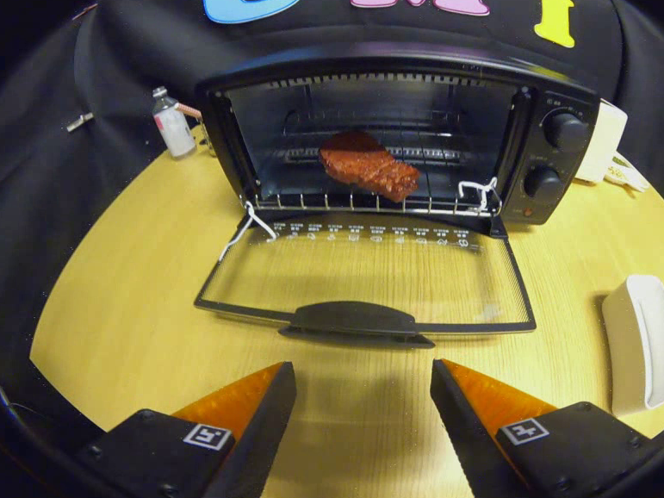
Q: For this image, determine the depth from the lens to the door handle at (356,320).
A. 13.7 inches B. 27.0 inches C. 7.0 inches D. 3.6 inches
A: C. 7.0 inches
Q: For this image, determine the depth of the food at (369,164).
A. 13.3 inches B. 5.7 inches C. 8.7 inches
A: C. 8.7 inches
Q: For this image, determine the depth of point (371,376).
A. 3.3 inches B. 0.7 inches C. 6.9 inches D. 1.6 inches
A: C. 6.9 inches
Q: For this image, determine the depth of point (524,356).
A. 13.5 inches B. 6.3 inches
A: B. 6.3 inches
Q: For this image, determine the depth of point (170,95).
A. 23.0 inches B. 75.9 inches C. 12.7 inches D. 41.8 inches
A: A. 23.0 inches
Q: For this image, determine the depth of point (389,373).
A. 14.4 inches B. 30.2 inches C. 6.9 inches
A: C. 6.9 inches
